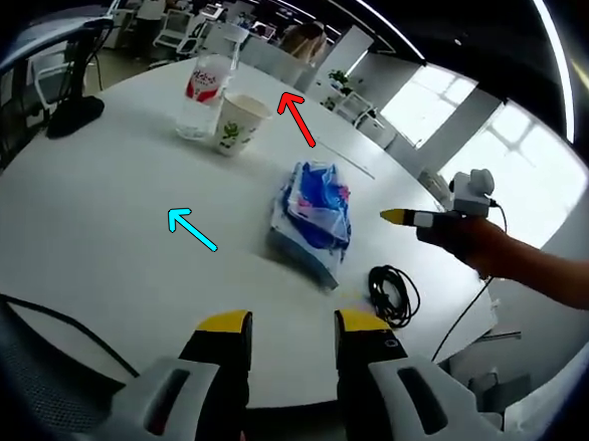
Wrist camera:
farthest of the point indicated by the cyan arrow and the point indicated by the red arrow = The point indicated by the red arrow
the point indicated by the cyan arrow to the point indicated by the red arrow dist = 72 cm
